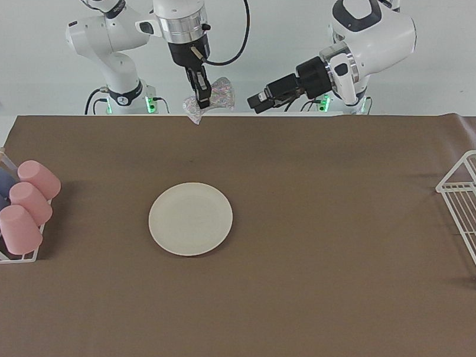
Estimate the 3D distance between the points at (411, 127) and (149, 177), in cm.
88.4
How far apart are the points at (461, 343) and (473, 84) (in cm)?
166.6
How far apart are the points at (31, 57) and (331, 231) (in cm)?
162.6
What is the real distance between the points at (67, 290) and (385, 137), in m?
1.043
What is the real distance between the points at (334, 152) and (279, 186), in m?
0.233
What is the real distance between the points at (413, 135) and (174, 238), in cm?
85.0
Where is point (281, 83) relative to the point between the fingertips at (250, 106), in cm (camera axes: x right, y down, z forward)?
5.7, -2.6, -8.4
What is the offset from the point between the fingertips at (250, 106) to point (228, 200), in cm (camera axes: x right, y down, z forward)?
-5.4, 21.1, 25.5
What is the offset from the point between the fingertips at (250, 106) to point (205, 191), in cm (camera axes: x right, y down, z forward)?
-12.2, 18.6, 27.0
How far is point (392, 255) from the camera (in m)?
0.950
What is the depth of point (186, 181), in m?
1.085
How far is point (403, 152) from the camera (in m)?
1.164
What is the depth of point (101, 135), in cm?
118.3
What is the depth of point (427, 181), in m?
1.097
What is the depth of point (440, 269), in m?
0.934
